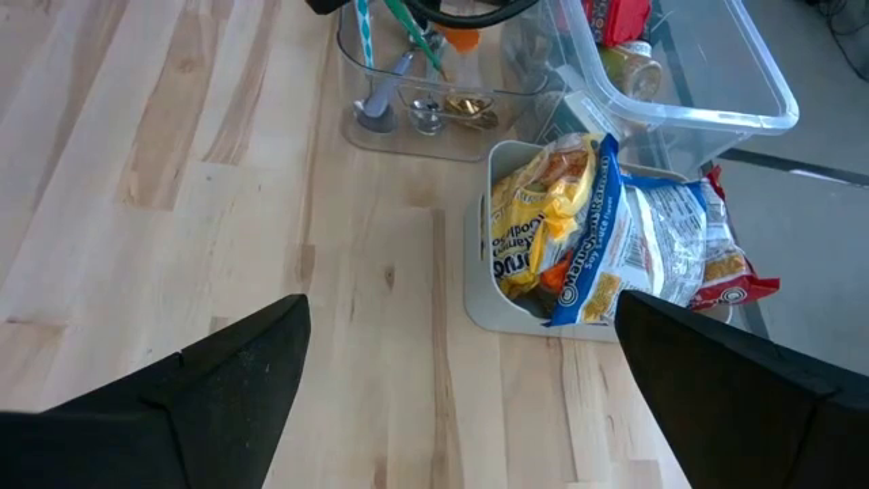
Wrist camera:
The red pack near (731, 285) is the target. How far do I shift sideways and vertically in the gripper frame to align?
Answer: The sideways and vertical offset from the gripper's axis to the red pack near (731, 285) is 20.5 cm to the right and 8.5 cm down.
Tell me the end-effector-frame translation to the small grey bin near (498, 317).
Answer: Shift 3.9 cm to the right, 11.3 cm down and 19.5 cm forward.
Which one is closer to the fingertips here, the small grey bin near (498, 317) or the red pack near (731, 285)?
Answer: I'd say the small grey bin.
